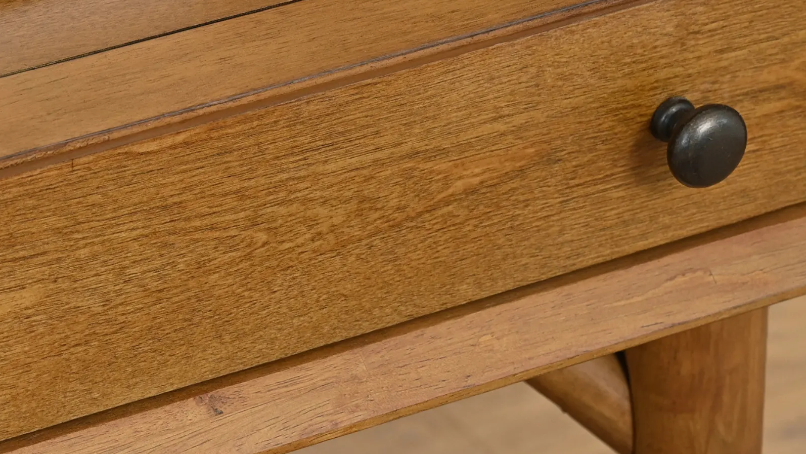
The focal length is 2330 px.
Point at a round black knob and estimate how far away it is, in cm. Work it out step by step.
Location: (700, 139)
Edges: (658, 107), (735, 167)
Apparent span = √((735 − 658)² + (167 − 107)²) = 98 px
True span ≈ 3.2 cm
Depth = focal length × true span / apparent span = 2330 × 3.2 / 98 = 76.1 cm
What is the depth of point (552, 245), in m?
0.791
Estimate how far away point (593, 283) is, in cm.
80.0
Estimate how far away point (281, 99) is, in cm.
71.5
